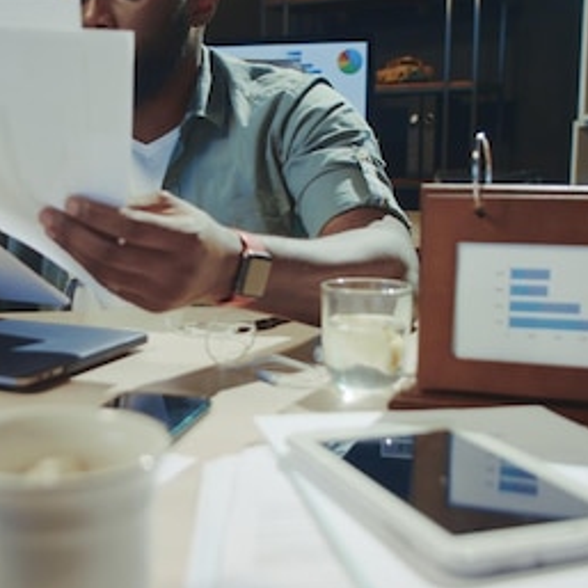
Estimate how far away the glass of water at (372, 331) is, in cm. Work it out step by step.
Endpoints: (359, 277), (359, 397)
Real span ~ 12.0 cm
Span in the image = 397 - 277 = 120 px
Focal length ~ 860 px
Depth = focal length * real span / span in the image = 860 * 12.0 / 120 = 86.0 cm
